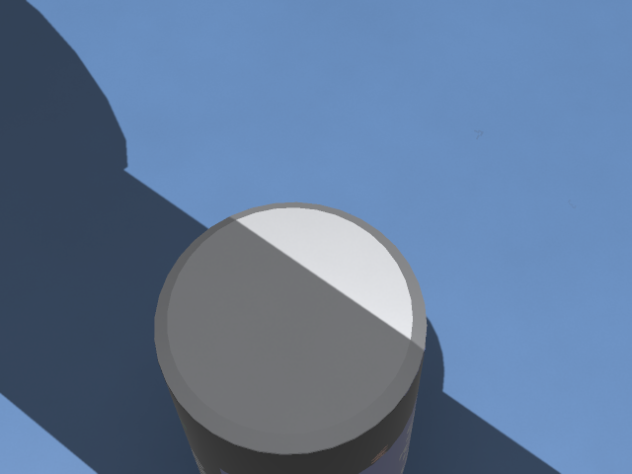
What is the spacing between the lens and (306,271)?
32.2cm

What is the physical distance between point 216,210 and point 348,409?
0.556ft

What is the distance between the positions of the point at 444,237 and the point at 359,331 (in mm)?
143

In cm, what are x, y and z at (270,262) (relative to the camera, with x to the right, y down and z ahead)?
(-1.3, 0.7, 32.4)

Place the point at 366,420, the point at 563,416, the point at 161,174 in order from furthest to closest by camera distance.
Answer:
the point at 161,174
the point at 563,416
the point at 366,420

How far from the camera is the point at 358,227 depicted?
328mm

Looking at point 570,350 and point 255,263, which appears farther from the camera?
point 570,350

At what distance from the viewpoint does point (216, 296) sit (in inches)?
12.57

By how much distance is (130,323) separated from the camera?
43.6 cm

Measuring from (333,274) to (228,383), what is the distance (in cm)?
4.2

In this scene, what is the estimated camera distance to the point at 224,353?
0.31 meters

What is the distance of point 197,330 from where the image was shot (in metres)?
0.32

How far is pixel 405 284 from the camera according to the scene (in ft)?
1.05

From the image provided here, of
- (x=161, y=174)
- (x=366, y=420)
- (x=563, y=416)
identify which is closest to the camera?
(x=366, y=420)

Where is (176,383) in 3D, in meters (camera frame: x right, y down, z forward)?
(-0.037, 0.039, 0.310)

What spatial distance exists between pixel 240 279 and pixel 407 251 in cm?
13.8

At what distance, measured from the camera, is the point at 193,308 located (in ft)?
1.04

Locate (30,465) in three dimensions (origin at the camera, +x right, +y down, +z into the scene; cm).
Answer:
(-10.0, 8.0, 41.2)

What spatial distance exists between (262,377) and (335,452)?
0.03m

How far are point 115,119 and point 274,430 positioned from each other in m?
0.21

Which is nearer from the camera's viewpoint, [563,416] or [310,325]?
[310,325]

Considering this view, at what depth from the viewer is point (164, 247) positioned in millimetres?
450
